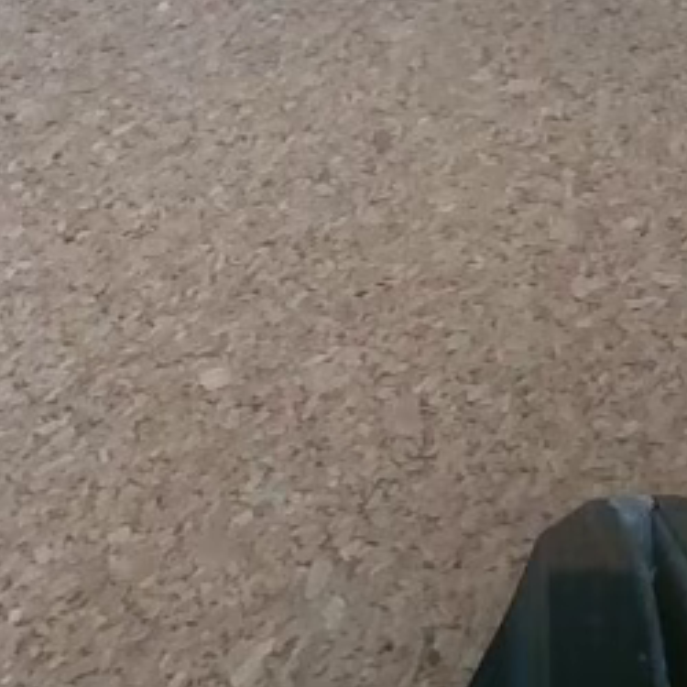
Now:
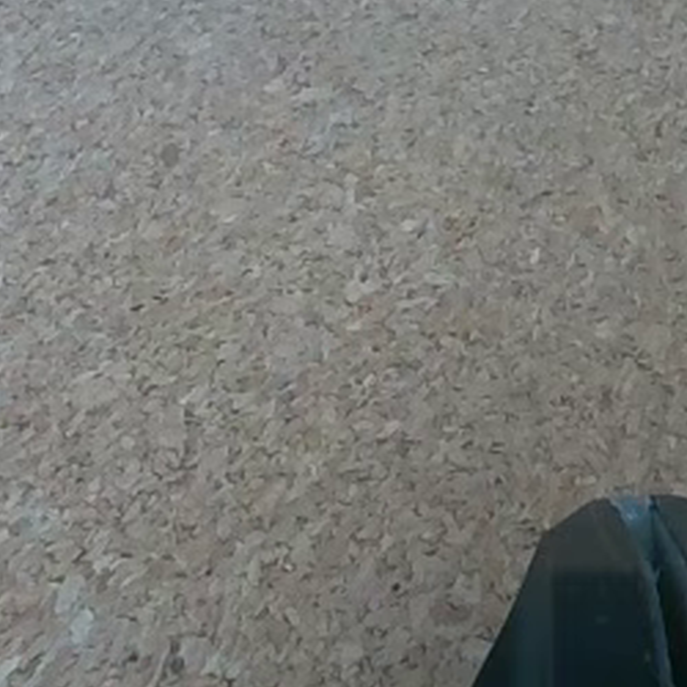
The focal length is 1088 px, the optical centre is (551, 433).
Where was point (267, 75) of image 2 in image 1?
[473, 65]
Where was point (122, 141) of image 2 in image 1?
[332, 125]
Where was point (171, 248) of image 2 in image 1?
[392, 235]
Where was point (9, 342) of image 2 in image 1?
[235, 322]
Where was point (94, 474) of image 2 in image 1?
[332, 459]
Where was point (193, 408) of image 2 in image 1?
[427, 397]
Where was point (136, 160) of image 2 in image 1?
[347, 145]
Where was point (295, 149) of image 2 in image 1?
[508, 140]
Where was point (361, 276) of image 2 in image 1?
[586, 272]
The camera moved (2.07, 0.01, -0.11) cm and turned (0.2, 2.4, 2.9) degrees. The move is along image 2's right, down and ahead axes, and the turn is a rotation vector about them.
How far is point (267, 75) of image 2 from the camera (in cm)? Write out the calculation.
Same point in image 1: (473, 65)
Lens distortion: small
With the camera's turn undone = (473, 65) rotated by (-0.2, -2.4, -2.9) degrees = (409, 73)
Parallax in x = 409 − 267 = 142 px
Pixels from centre = 409 − 551 = -142 px
Depth = (focal length × move right − pixels from centre × move ahead) ÷ parallax = (1088 × 2.07 − (-142) × (-0.11)) ÷ 142 = (2252.16 − 15.62) ÷ 142 = 2236.54 ÷ 142 = 15.8 cm
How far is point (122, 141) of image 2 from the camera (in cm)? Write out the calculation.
Same point in image 1: (332, 125)
Lens distortion: small
With the camera's turn undone = (332, 125) rotated by (-0.2, -2.4, -2.9) degrees = (269, 139)
Parallax in x = 269 − 122 = 147 px
Pixels from centre = 269 − 551 = -282 px
Depth = (focal length × move right − pixels from centre × move ahead) ÷ parallax = (1088 × 2.07 − (-282) × (-0.11)) ÷ 147 = (2252.16 − 31.02) ÷ 147 = 2221.14 ÷ 147 = 15.1 cm
